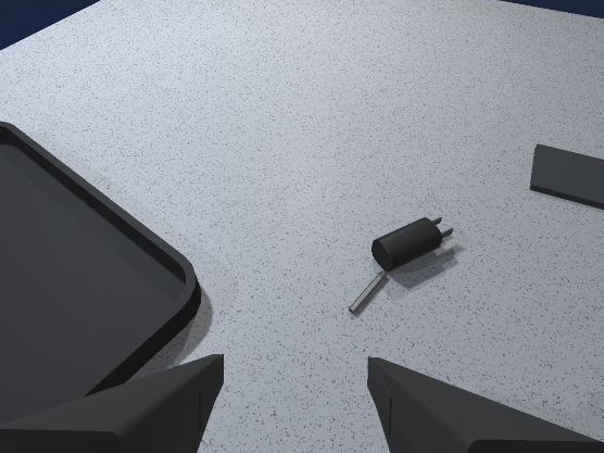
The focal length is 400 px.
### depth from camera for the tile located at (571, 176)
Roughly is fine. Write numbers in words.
Thirty-six centimetres.

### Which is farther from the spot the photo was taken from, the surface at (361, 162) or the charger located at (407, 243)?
The surface at (361, 162).

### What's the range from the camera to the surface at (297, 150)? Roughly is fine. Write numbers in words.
Thirty-nine centimetres.

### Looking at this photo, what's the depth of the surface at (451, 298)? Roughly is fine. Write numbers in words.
Twenty-eight centimetres.

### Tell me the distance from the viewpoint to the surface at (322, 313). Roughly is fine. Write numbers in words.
Twenty-seven centimetres.

